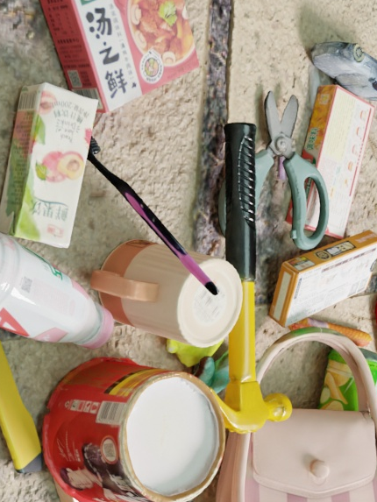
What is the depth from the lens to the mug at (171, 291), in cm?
70.6
